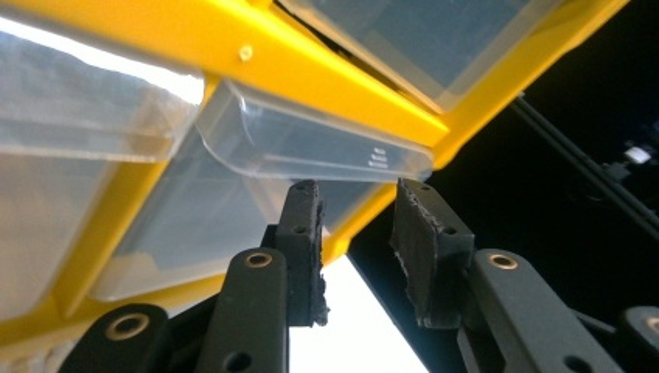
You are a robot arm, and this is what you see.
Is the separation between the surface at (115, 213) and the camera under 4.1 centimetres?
No
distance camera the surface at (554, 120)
112 centimetres
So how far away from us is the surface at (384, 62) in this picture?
10 centimetres
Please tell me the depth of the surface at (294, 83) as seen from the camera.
7 centimetres
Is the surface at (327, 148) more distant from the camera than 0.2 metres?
No
